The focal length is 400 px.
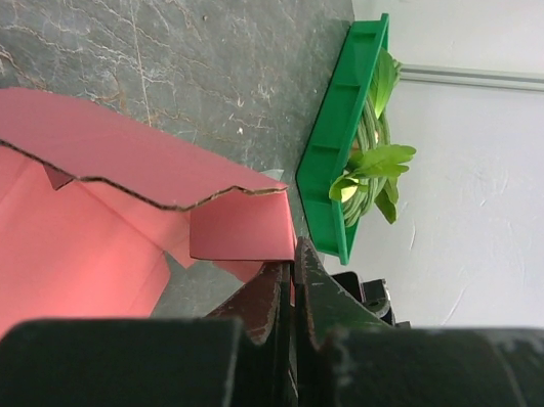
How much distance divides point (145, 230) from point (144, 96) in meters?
0.076

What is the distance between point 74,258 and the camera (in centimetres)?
19.4

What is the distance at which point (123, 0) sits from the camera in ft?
0.671

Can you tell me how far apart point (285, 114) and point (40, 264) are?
32.2 centimetres

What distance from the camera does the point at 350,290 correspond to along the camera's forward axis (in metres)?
0.319

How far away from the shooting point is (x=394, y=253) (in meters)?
0.804

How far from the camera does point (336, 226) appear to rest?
0.571m

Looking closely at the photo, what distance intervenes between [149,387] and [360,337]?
0.056 feet

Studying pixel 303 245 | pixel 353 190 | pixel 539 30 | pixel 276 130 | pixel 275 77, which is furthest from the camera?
pixel 539 30

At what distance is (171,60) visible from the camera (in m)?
0.248

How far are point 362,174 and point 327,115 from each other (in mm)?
125

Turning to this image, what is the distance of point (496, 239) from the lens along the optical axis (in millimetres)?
753

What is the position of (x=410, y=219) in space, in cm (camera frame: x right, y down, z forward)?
(28.5, 3.3, 81.1)

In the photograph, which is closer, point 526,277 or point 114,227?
point 114,227

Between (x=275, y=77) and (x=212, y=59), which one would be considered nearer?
(x=212, y=59)

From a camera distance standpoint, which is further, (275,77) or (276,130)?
(276,130)

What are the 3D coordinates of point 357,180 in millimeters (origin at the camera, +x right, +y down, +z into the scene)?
(107, -29, 500)

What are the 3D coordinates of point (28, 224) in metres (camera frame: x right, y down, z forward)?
(-0.100, 0.009, 0.171)

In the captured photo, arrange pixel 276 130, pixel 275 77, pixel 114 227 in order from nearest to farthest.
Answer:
pixel 114 227, pixel 275 77, pixel 276 130

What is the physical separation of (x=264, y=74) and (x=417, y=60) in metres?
0.587

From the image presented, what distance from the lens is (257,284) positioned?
0.102m

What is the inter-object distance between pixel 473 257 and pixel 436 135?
0.870 feet

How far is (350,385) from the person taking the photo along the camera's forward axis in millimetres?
31
